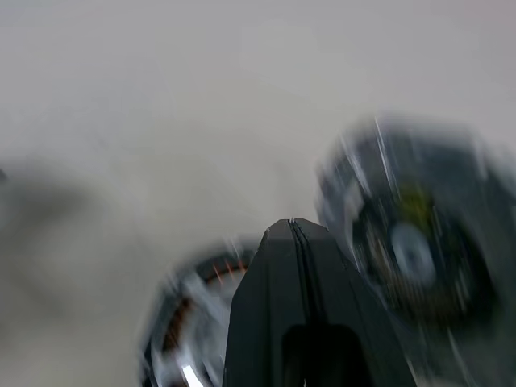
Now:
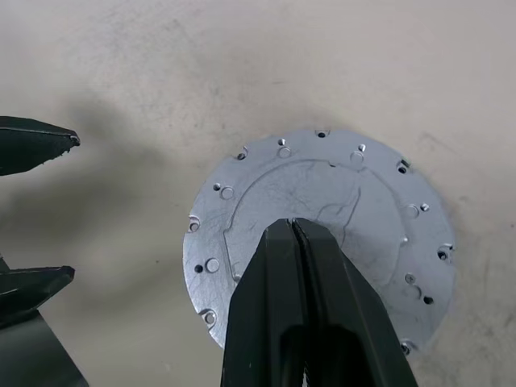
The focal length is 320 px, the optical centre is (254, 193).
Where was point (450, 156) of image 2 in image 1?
hidden
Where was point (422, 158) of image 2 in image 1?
hidden
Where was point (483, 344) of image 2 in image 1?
out of view
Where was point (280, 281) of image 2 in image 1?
on the gripper
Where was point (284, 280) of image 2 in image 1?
on the gripper
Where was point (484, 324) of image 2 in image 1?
out of view
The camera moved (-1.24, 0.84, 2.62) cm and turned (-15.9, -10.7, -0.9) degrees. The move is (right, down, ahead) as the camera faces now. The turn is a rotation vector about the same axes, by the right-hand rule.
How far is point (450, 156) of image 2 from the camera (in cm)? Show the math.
Match in image 1: hidden, so can't triangulate
Depth by eye ~ 14.8 cm
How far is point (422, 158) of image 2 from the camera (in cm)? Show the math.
Match in image 1: hidden, so can't triangulate
Depth by eye ~ 15.0 cm
